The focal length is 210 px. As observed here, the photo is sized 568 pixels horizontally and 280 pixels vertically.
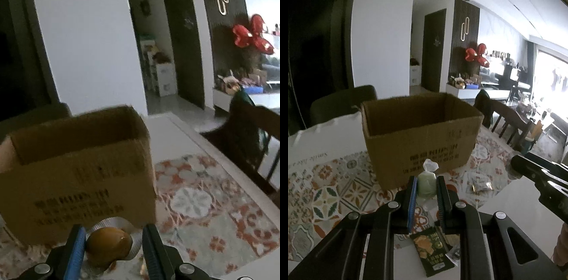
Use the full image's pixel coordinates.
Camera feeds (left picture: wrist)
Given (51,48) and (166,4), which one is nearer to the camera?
(51,48)

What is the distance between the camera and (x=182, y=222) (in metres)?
0.30

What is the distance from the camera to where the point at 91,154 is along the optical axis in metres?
0.23

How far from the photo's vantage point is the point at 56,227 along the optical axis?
0.27m

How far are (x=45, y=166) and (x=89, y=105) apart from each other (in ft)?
4.16

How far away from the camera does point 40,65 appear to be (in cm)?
129.6

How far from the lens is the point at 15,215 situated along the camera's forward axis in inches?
9.51

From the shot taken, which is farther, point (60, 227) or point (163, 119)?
point (163, 119)

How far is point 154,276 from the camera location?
0.253 feet

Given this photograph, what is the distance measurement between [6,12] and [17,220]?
165.1 cm

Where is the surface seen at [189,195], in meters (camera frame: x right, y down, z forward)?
(0.090, 0.097, 0.357)

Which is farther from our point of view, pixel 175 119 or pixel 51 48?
pixel 51 48

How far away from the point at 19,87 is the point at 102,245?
1651 millimetres

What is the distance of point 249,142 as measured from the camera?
61.8cm

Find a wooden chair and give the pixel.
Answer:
(269, 157)

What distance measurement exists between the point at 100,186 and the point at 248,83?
248.8 centimetres

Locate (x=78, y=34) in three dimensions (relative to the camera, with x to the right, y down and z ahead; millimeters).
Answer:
(-375, -715, 1215)

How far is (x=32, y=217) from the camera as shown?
0.25 meters
